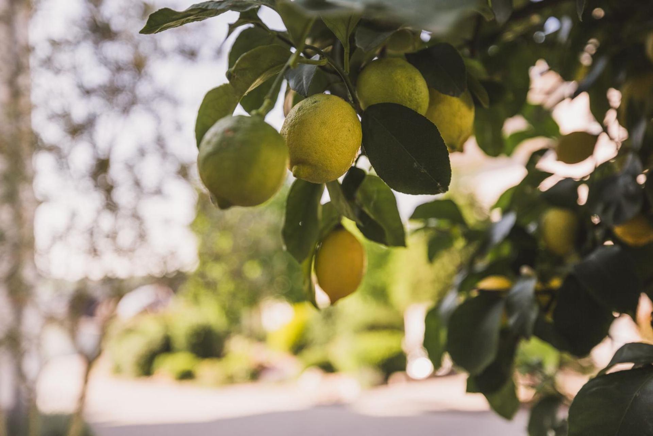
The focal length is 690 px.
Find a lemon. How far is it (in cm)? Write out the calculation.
Location: (242, 161)
Edges: (238, 205), (245, 116)
Apparent size = √((245 - 238)² + (205 - 116)²) = 89 px
True size ≈ 6.2 cm
Distance = focal length × true size / apparent size = 690 × 6.2 / 89 = 48.1 cm
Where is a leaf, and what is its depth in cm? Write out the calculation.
Location: (405, 150)
Edges: (367, 108), (444, 191)
Apparent size = √((444 - 367)² + (191 - 108)²) = 113 px
True size ≈ 9.3 cm
Distance = focal length × true size / apparent size = 690 × 9.3 / 113 = 56.8 cm
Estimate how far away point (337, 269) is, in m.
0.71
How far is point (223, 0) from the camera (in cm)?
56.1
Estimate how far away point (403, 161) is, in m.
0.57
